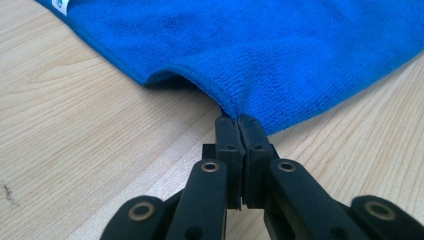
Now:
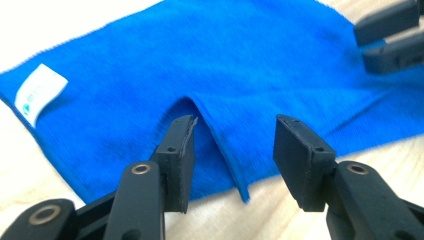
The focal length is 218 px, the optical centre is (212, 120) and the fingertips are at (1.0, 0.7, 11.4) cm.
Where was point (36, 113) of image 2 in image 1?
[67, 4]
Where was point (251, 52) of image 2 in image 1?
out of view
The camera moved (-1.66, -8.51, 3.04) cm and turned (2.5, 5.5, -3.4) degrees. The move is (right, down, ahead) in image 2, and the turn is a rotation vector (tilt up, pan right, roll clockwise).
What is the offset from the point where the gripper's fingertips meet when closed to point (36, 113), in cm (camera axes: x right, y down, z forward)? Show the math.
Match in image 1: (67, 4)
Lens distortion: small
Corrected for the turn = (67, 4) rotated by (-2.5, -5.5, 3.4) degrees = (46, -1)
Disparity in y = -1 - 113 = -114 px
Pixels from centre = -1 - 120 = -121 px
Depth = (focal length * move down - pixels from centre * move ahead) / disparity = (218 * (-8.51) - (-121) * 3.04) / (-114) = (-1855.18 - (-367.84)) / (-114) = -1487.34 / (-114) = 13.0 cm
Right of the camera = (x - centre x) * depth / focal length = (36 - 212) * 13.0 / 218 = -10.5 cm
Down from the camera = (y - centre y) * depth / focal length = (113 - 120) * 13.0 / 218 = -0.4 cm
From the fingertips = (right, down, depth) - fingertips = (-10.5, -0.4, 13.0) - (1.0, 0.7, 11.4) = (-11.5, -1.1, 1.6) cm
If I closed now, would that point be between the fingertips? no
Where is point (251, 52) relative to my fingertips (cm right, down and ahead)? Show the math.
Match in image 1: out of view, so can't triangulate
Depth by eye ~ 19.3 cm
Right of the camera = (x - centre x) * depth / focal length = (251 - 212) * 19.3 / 218 = 3.5 cm
Down from the camera = (y - centre y) * depth / focal length = (52 - 120) * 19.3 / 218 = -6.0 cm
From the fingertips = (right, down, depth) - fingertips = (3.5, -6.0, 19.3) - (1.0, 0.7, 11.4) = (2.5, -6.7, 7.9) cm
If I closed now, would that point be between the fingertips? no
